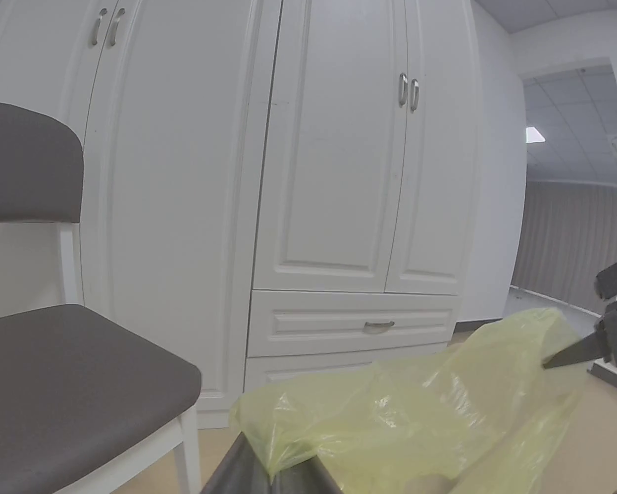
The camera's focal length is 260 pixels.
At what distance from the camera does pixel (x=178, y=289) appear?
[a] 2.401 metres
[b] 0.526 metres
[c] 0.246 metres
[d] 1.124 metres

[b] 0.526 metres

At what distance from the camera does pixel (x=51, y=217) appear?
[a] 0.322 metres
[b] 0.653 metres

[a] 0.322 metres

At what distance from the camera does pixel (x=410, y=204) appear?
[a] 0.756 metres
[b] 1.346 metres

[a] 0.756 metres

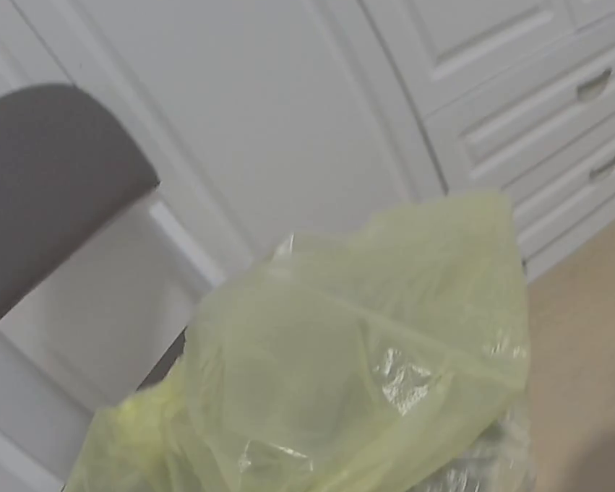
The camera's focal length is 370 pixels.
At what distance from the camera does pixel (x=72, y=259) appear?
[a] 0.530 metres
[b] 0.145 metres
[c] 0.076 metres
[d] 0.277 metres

[a] 0.530 metres

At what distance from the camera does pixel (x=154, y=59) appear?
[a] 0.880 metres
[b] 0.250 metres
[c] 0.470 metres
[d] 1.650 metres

[c] 0.470 metres

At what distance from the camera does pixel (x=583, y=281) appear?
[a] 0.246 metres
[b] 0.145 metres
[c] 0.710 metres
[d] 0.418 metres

[c] 0.710 metres

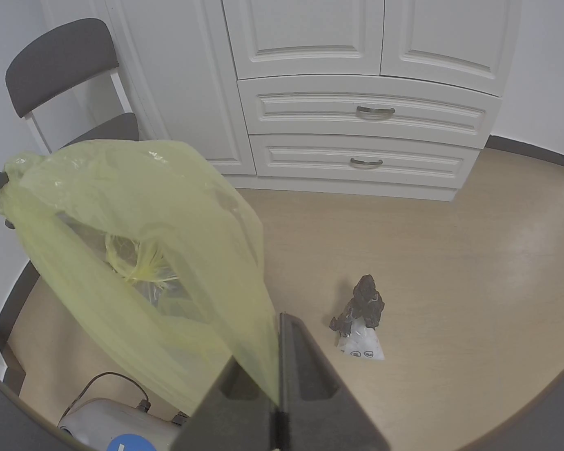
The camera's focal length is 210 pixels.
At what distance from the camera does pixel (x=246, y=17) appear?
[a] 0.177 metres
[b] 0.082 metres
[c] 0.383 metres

[c] 0.383 metres

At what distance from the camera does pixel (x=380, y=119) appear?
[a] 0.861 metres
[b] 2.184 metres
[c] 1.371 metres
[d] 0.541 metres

[d] 0.541 metres

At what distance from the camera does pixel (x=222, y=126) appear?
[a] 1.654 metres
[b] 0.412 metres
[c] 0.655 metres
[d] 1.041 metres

[c] 0.655 metres

